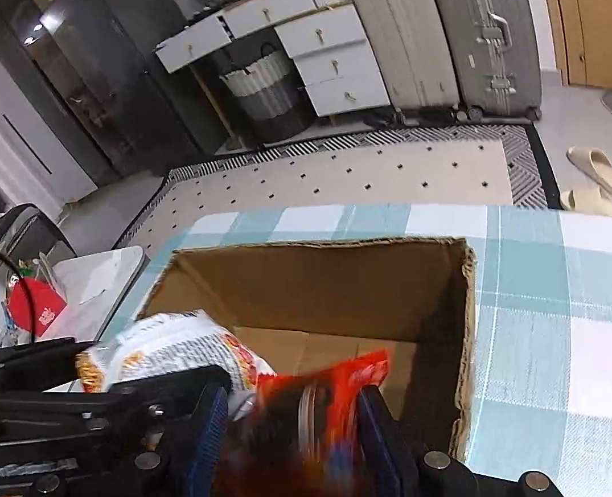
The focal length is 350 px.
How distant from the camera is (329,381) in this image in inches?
4.14

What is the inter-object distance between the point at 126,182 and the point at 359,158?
2077 millimetres

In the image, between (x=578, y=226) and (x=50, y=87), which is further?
(x=50, y=87)

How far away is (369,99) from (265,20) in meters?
0.610

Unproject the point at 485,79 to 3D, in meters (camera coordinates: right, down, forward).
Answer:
(0.742, -0.737, 1.201)

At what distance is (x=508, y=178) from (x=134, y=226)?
1.930 m

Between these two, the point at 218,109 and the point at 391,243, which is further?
the point at 218,109

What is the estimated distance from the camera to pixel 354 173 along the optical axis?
1380 mm

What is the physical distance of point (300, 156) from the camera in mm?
1648

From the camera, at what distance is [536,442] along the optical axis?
0.523ft

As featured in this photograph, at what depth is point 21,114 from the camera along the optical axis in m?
2.215

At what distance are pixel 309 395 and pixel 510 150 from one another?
1.385 meters

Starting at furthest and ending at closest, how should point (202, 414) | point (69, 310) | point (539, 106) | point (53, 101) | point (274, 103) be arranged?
point (53, 101) → point (274, 103) → point (539, 106) → point (69, 310) → point (202, 414)

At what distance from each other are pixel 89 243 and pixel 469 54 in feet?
8.181

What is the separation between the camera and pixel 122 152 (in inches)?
92.06

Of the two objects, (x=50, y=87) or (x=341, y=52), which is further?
(x=50, y=87)

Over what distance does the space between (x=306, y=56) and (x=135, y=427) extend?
1.665 meters

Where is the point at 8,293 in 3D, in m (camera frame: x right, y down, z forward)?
(-0.741, 0.074, 0.636)

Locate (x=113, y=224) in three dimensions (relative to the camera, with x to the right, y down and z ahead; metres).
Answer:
(-1.304, -0.212, 2.132)

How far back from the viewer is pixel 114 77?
1.778 metres

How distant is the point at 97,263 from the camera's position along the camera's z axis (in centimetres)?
81.7

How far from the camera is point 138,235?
181.3 cm

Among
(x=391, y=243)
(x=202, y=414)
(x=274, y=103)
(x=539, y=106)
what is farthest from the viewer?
(x=274, y=103)
